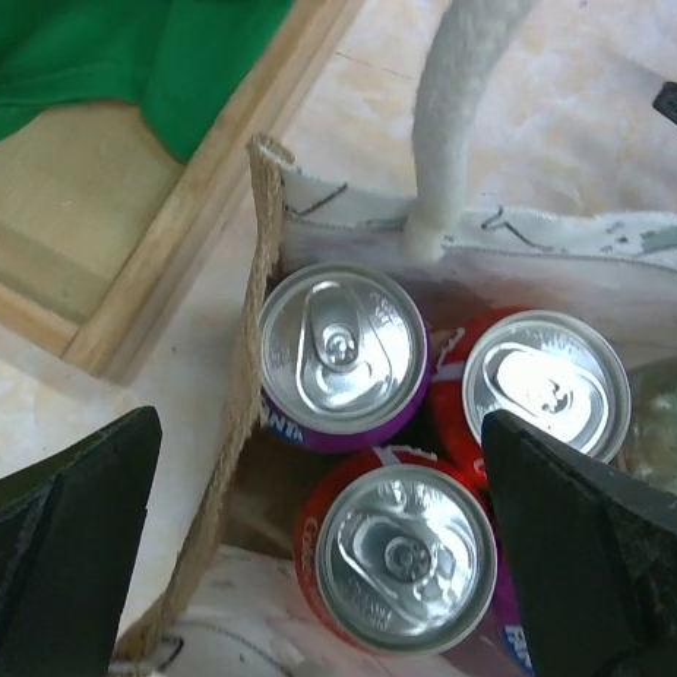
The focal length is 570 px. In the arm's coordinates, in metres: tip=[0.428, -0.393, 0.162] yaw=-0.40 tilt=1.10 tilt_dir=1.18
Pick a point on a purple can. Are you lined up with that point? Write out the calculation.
Purple can: pixel (341, 351)
Spot straight below the gripper: (322, 433)
Gap right in the image ≈ 0.006 m
Gap up in the image ≈ 0.025 m
Image right, in the arm's axes = (cos(yaw), sin(yaw)) = (cos(-0.40), sin(-0.40)) = (0.921, -0.389)
Image up, in the arm's axes = (-sin(yaw), cos(yaw)) = (0.389, 0.921)
Move = gap right × image right + gap up × image up = 0.006 × (0.921, -0.389) + 0.025 × (0.389, 0.921) = (0.015, 0.021) m
Goal = tip + move = (0.428, -0.393) + (0.015, 0.021) = (0.443, -0.372) m
Distance to move = √(0.015² + 0.021²) = 0.026 m
Lined up (within 0.02 m)? 0.026 ≥ 0.02, so no
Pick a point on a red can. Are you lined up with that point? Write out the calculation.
Red can: pixel (405, 557)
Spot straight below the gripper: (322, 433)
Gap right in the image ≈ 0.025 m
Gap up in the image ≈ -0.035 m
Image right, in the arm's axes = (cos(yaw), sin(yaw)) = (cos(-0.40), sin(-0.40)) = (0.921, -0.389)
Image up, in the arm's axes = (-sin(yaw), cos(yaw)) = (0.389, 0.921)
Move = gap right × image right + gap up × image up = 0.025 × (0.921, -0.389) + (-0.035) × (0.389, 0.921) = (0.009, -0.042) m
Goal = tip + move = (0.428, -0.393) + (0.009, -0.042) = (0.437, -0.435) m
Distance to move = √(0.009² + (-0.042)²) = 0.043 m
Lined up (within 0.02 m)? 0.043 ≥ 0.02, so no
